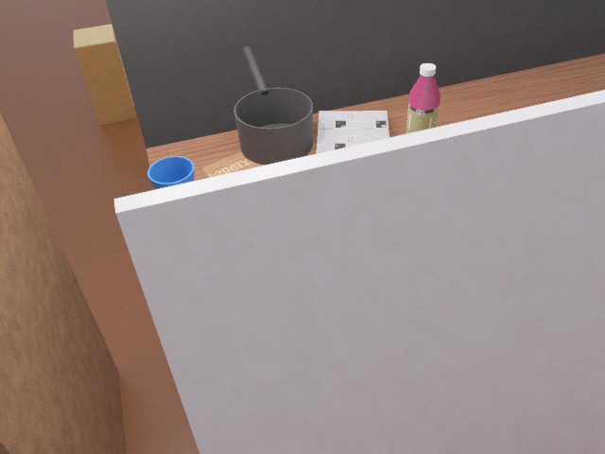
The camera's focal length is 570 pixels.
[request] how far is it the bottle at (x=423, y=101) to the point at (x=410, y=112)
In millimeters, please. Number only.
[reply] 43
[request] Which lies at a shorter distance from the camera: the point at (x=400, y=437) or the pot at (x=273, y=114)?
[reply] point at (x=400, y=437)
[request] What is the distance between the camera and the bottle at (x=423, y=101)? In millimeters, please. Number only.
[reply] 1147
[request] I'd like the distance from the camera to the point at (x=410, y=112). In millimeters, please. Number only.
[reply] 1182
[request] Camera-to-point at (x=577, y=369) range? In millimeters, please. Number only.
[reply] 987
